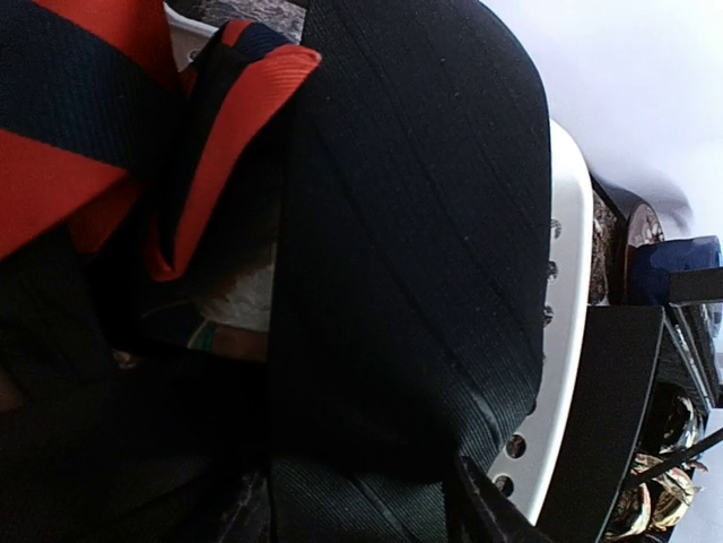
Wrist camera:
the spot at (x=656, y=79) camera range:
181 millimetres
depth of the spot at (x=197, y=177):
67 millimetres
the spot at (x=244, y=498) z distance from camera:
69 millimetres
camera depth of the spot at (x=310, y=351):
76 millimetres
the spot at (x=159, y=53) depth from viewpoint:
61 millimetres
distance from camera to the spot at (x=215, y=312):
76 millimetres
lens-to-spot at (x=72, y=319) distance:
62 millimetres
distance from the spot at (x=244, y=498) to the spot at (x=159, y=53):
91 millimetres
